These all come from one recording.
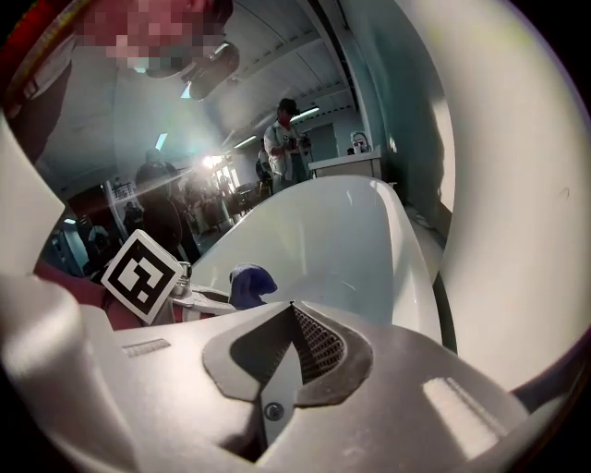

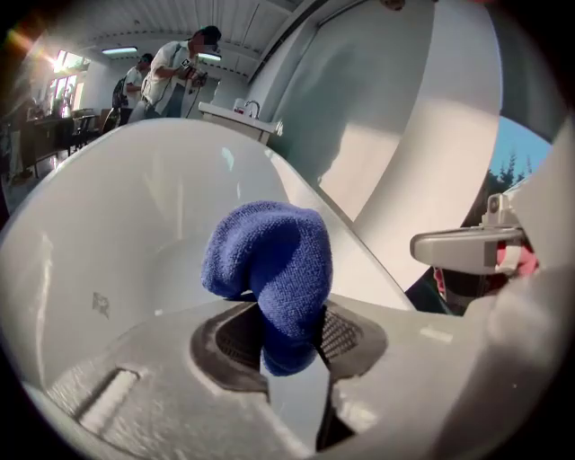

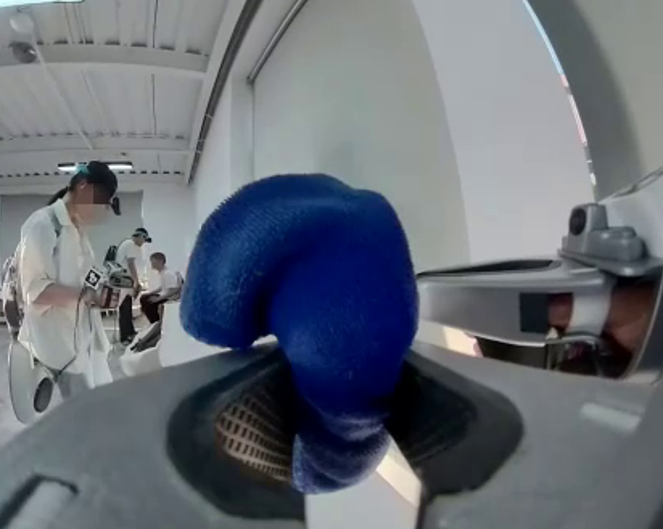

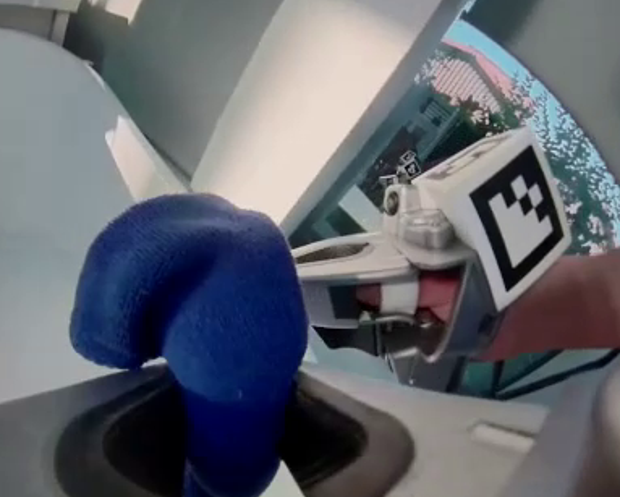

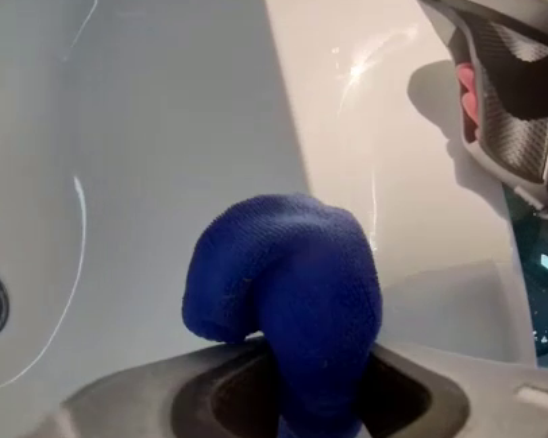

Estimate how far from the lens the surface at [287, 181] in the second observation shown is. 52.2 centimetres, roughly.
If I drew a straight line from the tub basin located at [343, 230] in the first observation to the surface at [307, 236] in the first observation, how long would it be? About 20.9 centimetres apart.
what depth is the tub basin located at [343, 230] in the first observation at Maybe 74.8 centimetres.
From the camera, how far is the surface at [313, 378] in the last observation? Approximately 6.9 centimetres.
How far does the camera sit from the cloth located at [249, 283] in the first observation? That's 19.9 centimetres.
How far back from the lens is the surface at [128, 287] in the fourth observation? I'd say 5.9 centimetres.
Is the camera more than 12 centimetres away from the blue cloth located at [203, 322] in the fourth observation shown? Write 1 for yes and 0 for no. 0
